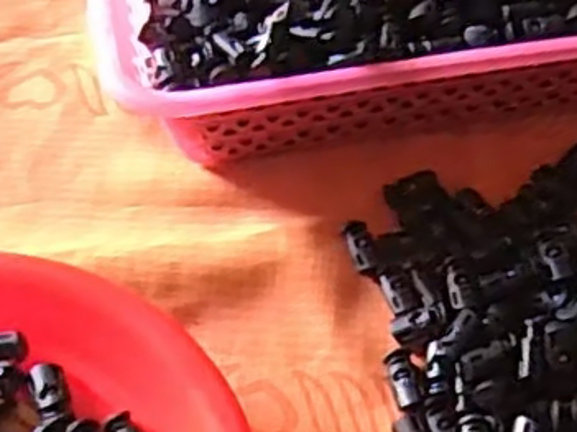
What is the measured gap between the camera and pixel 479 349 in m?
0.402

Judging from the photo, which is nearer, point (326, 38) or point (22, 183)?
point (326, 38)

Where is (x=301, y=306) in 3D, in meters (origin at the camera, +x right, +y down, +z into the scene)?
(0.006, 0.041, 0.437)

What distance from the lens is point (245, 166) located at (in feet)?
1.586

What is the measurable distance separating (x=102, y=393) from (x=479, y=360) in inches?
6.14

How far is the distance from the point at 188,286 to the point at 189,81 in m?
0.094

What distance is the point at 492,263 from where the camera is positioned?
0.427 m

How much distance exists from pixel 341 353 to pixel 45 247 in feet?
0.488

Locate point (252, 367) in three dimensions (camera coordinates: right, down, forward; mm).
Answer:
(-16, 66, 425)

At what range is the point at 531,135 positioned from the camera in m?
0.487

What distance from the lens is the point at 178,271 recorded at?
1.459 ft

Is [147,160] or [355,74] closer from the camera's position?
[355,74]

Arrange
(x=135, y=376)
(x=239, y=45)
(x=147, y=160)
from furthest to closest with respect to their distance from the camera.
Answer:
(x=147, y=160) → (x=239, y=45) → (x=135, y=376)

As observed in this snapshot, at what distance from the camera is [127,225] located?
468 mm

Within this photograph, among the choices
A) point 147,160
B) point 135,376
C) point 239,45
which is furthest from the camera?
point 147,160

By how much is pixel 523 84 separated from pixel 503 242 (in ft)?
0.280

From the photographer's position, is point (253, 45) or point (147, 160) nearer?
point (253, 45)

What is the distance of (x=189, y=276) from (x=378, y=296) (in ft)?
0.285

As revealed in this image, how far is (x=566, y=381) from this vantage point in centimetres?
39.0

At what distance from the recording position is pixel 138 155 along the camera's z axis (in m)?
0.496

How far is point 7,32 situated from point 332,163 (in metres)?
0.213

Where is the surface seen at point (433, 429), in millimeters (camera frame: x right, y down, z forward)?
(60, 89, 395)

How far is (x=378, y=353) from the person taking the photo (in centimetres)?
42.3
